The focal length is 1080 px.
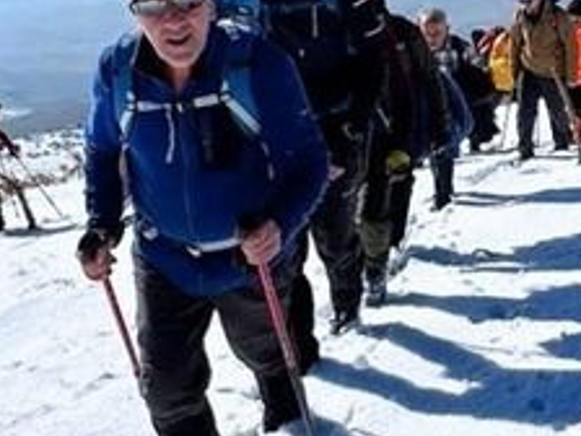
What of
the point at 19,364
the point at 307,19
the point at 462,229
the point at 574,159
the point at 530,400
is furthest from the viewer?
the point at 574,159

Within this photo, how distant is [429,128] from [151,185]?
2.99 m

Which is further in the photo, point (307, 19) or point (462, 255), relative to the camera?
point (462, 255)

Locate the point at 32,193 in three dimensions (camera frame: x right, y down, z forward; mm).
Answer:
(-5370, -543, 22911)

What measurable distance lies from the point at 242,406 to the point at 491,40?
534 inches

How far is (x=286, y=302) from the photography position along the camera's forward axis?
4.82 m

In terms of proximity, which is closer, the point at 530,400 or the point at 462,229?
the point at 530,400

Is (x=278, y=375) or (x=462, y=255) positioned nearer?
(x=278, y=375)

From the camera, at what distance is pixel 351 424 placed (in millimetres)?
4572

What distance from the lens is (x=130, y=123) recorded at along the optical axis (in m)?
3.77

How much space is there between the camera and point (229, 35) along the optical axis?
3.73 metres

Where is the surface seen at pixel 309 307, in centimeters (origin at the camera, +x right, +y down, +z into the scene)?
(10, 43, 533)

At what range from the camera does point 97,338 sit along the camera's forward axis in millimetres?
7146

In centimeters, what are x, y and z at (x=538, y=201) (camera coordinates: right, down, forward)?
(208, -14, 900)

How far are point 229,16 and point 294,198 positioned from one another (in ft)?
3.46

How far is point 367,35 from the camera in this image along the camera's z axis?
542cm

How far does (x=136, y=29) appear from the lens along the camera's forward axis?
3696 mm

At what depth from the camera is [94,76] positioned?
394 centimetres

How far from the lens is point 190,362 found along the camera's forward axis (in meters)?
4.06

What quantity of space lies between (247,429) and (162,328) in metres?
0.99

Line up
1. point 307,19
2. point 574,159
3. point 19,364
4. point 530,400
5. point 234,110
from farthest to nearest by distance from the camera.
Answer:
point 574,159 > point 19,364 > point 307,19 > point 530,400 > point 234,110

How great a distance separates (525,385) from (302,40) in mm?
1982

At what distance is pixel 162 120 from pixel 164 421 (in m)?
1.15
